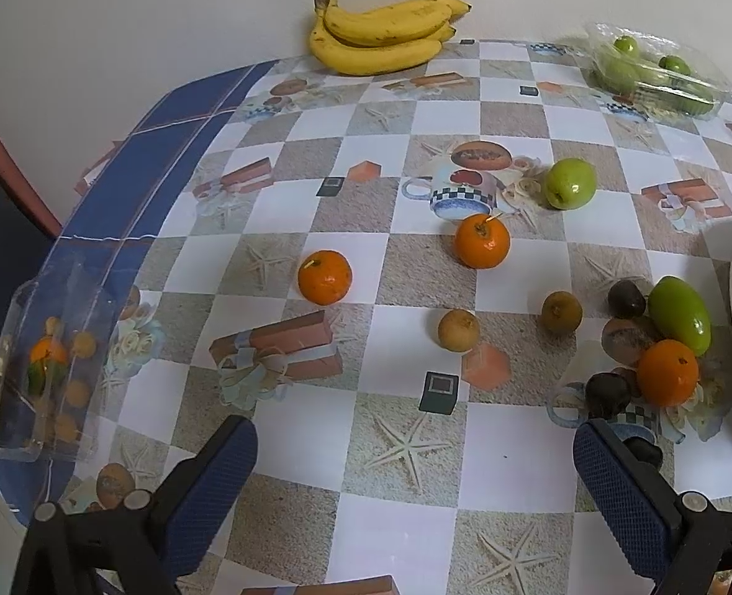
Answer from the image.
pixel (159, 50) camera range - 52.7 cm
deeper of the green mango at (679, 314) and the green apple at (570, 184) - the green apple
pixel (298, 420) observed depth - 22.6 cm
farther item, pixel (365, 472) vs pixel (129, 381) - pixel (129, 381)
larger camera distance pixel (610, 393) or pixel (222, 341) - pixel (222, 341)
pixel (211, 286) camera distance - 30.0 cm
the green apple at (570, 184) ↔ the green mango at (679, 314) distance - 12.0 cm
